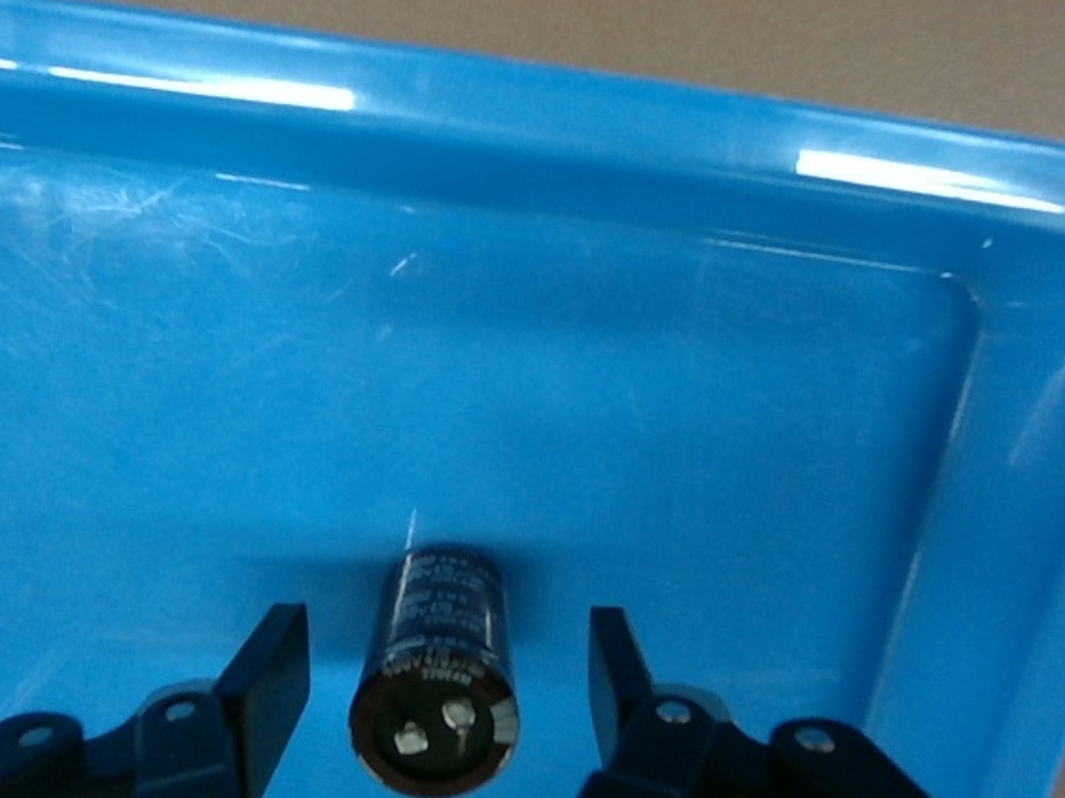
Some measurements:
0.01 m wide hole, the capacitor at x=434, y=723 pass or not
no
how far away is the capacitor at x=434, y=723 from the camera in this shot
Roughly 128 mm from the viewpoint.
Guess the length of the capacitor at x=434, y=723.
Around 52 mm long.
